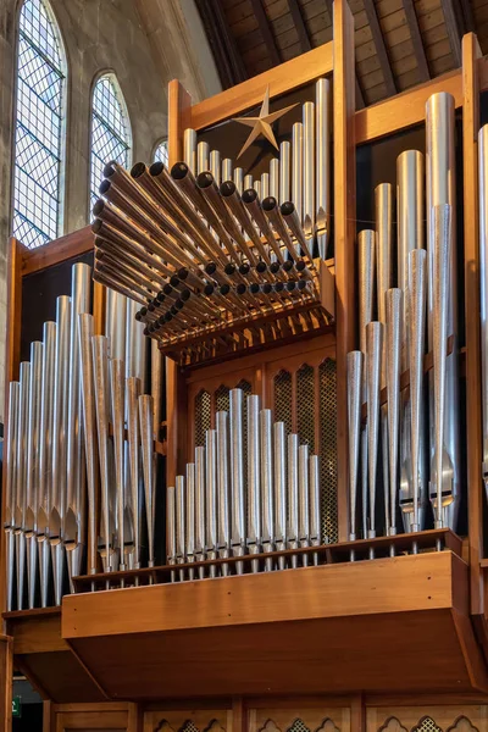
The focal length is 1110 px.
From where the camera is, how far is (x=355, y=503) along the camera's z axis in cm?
648

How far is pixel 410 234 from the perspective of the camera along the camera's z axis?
6.83 m

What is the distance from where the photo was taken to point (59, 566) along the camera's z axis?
25.7 feet

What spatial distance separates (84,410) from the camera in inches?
309

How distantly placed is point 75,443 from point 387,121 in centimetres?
313

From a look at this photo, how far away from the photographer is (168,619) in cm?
666

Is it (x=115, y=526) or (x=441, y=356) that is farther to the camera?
(x=115, y=526)

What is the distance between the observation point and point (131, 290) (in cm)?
754

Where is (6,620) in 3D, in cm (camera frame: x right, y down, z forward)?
(-172, 184, 805)

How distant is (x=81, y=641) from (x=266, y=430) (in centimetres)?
185

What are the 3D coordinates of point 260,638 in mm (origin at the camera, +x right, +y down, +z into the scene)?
(96, 1591, 6500)

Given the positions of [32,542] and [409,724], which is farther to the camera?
[32,542]

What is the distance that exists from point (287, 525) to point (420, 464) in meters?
0.91

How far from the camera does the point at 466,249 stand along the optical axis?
21.7 ft

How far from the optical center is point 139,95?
45.0ft

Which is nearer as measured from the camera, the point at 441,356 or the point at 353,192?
the point at 441,356

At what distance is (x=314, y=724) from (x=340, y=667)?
589 mm

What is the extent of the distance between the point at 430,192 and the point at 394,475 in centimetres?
179

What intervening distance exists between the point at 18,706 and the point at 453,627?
505cm

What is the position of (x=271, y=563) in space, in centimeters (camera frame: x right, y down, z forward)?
(16, 116, 658)

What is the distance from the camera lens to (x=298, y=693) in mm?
6918
